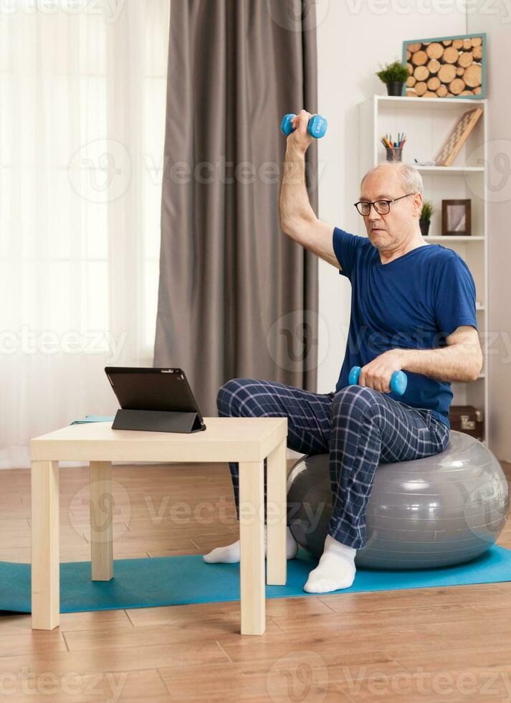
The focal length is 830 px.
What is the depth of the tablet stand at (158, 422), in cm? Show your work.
Opposite edges: (113, 419), (203, 423)
True span ≈ 17.9 cm
Span in the image = √((203 - 113)² + (423 - 419)²) = 90 px
Depth = focal length × true span / span in the image = 830 × 17.9 / 90 = 165.1 cm
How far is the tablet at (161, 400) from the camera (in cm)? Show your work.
Opposite edges: (112, 425), (205, 427)
True span ≈ 18.6 cm
Span in the image = √((205 - 112)² + (427 - 425)²) = 93 px
Depth = focal length × true span / span in the image = 830 × 18.6 / 93 = 166.0 cm
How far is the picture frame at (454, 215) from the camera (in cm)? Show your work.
Opposite edges: (456, 199), (456, 236)
True span ≈ 16.7 cm
Span in the image = 236 - 199 = 37 px
Depth = focal length × true span / span in the image = 830 × 16.7 / 37 = 374.6 cm
